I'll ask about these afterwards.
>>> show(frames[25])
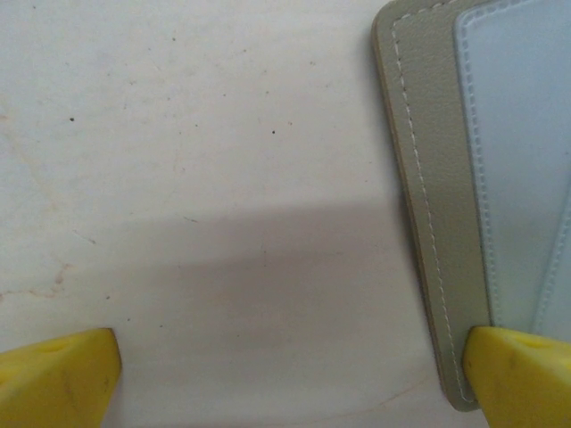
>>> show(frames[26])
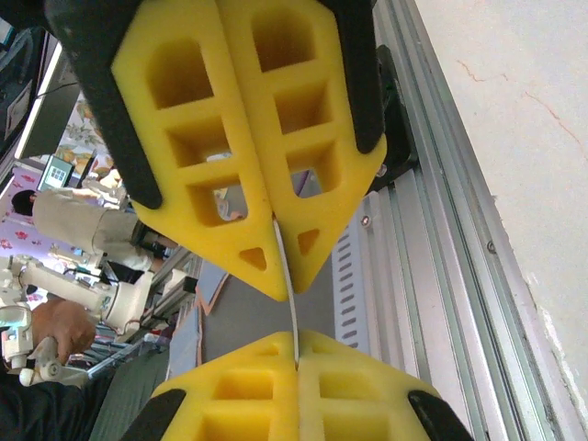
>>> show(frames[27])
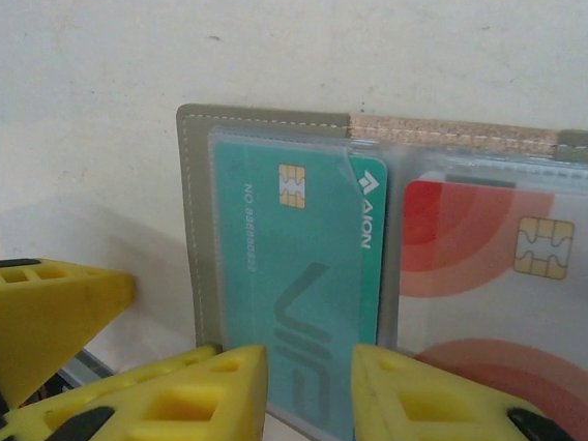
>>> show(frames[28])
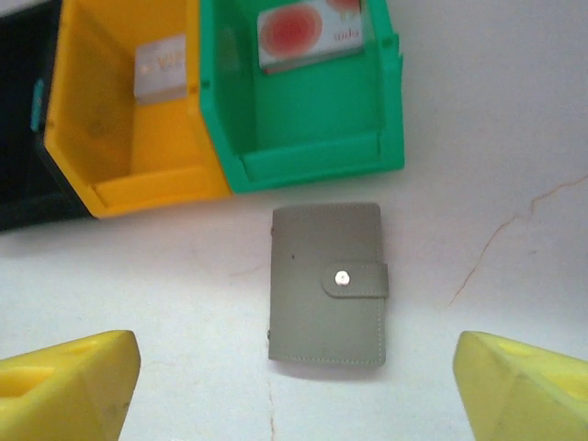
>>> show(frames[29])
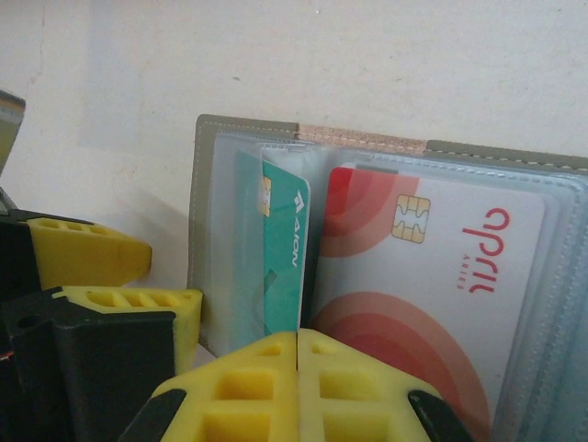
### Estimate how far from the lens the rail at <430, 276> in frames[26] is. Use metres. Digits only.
0.26

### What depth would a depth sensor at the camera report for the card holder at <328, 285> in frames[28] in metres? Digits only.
0.23

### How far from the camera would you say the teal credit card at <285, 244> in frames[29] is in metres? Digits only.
0.10

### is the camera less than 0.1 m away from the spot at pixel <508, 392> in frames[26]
No.

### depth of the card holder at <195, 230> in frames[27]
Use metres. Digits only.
0.15

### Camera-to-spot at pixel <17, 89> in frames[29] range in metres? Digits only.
0.39

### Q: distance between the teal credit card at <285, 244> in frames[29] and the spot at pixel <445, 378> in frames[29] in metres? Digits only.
0.05

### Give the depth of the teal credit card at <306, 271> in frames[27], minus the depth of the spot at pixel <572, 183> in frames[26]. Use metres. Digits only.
-0.09

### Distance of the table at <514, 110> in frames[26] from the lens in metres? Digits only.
0.26

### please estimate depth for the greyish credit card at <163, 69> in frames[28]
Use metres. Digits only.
0.33

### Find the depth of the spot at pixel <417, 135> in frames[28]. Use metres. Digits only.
0.27

